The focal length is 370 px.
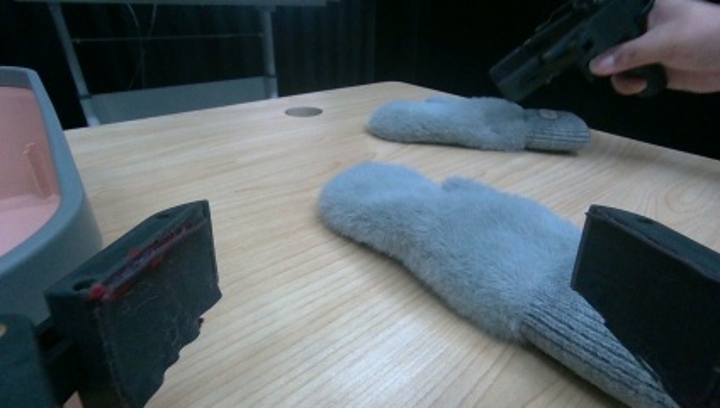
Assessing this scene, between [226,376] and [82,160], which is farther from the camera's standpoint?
[82,160]

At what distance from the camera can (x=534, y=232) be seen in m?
0.183

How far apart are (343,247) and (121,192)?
183 mm

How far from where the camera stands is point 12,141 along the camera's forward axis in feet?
0.803

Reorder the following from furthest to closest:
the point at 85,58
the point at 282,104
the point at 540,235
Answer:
the point at 85,58 → the point at 282,104 → the point at 540,235

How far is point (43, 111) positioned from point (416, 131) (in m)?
0.302

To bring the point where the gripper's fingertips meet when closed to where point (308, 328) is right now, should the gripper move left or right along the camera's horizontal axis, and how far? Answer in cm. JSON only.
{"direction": "left", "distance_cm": 3.4}

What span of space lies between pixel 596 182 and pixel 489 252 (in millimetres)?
207

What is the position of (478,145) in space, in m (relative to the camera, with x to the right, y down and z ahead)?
(0.121, -0.061, 0.379)

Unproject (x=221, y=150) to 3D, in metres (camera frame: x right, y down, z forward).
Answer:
(-0.136, -0.053, 0.362)

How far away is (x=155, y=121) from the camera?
1.457ft

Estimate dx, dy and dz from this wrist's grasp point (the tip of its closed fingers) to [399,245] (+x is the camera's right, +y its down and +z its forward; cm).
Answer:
(1.2, 1.5, 8.7)

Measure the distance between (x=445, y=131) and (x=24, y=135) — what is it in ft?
1.113

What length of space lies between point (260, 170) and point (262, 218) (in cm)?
8.0

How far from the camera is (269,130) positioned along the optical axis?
422mm

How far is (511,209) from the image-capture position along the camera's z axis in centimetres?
19.3

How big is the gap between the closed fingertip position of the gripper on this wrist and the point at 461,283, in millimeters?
77

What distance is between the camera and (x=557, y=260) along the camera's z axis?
0.169 meters

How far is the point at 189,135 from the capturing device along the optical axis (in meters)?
0.400

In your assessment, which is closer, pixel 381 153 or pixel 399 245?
pixel 399 245

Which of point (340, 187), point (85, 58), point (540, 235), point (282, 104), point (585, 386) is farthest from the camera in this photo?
point (85, 58)

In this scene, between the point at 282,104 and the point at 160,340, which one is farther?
the point at 282,104

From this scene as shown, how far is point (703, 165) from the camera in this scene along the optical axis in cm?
36.6

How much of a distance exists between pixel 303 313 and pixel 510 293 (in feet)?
0.315

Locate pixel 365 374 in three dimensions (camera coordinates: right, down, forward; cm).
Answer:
(0.2, 6.9, 15.0)

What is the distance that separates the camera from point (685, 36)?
28.4 centimetres

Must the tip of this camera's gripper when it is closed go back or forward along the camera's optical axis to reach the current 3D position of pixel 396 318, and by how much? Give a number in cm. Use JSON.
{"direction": "forward", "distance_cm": 6.4}
